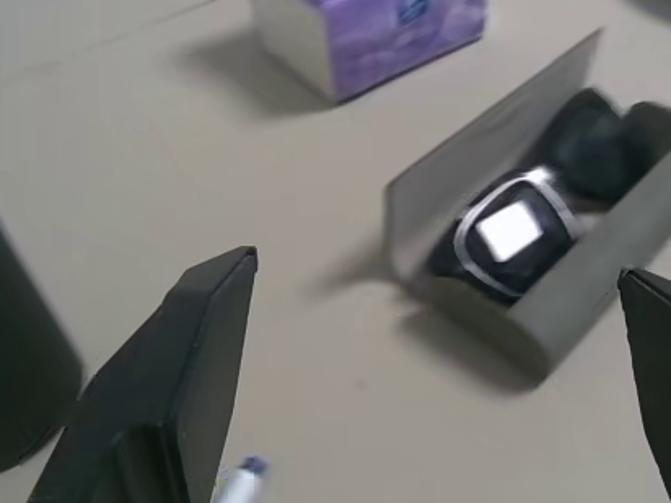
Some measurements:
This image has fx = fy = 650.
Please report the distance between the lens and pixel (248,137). 38.3 centimetres
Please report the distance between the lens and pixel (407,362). 26.6 centimetres
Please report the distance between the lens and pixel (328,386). 26.2 centimetres
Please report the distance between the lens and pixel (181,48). 46.4 centimetres
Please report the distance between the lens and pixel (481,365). 26.0 centimetres
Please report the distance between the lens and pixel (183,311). 10.1 centimetres
